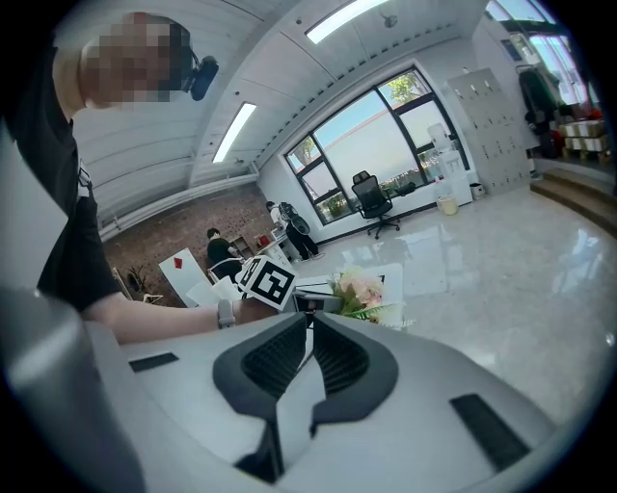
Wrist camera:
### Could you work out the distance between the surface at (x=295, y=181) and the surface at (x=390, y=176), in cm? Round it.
about 225 cm

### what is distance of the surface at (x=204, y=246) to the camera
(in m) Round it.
about 2.61 m

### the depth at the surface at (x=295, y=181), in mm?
about 3549 mm

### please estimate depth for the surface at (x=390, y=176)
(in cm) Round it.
about 261 cm

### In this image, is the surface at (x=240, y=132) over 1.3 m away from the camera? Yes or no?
yes

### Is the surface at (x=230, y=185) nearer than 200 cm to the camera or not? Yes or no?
no

